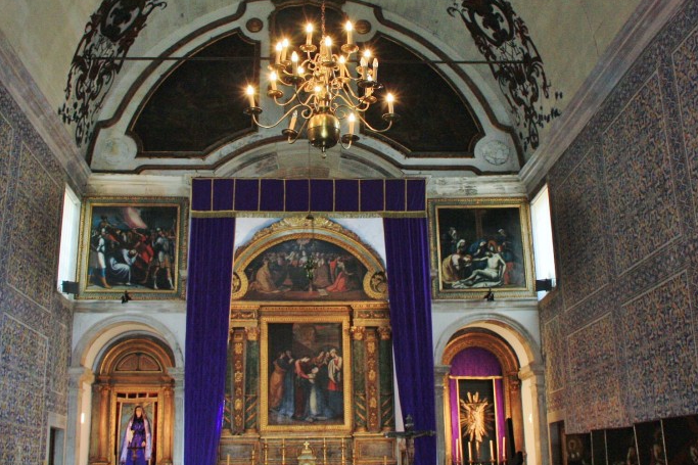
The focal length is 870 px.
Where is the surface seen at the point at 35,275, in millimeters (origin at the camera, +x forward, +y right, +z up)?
(12925, -4628, -630)

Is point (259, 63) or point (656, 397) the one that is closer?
point (656, 397)

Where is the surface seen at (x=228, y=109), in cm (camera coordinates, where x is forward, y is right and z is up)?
(1651, -229, 233)

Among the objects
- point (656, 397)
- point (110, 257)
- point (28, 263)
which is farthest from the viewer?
point (110, 257)

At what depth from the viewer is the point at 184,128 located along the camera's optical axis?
645 inches

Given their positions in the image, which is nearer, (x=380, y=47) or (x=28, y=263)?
(x=28, y=263)

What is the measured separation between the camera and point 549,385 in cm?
1532

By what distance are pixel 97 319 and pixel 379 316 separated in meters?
5.54

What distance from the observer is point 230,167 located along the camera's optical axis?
1646 centimetres

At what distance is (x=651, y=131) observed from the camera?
1032cm

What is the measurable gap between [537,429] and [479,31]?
23.9ft

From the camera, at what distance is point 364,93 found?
8.85 metres

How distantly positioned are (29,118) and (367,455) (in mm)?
9006

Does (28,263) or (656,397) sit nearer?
(656,397)

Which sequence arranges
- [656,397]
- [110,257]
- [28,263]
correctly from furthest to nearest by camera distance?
[110,257] → [28,263] → [656,397]

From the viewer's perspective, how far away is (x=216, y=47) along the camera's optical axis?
54.4 feet

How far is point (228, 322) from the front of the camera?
14739mm

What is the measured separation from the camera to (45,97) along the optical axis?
12509 mm

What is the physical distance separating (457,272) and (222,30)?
21.0 ft

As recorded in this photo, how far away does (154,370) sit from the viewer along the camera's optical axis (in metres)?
18.3

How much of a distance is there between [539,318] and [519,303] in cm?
44

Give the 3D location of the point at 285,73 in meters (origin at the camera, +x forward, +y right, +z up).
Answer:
(9.24, -0.68, 1.70)

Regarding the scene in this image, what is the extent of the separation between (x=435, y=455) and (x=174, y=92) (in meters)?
8.12
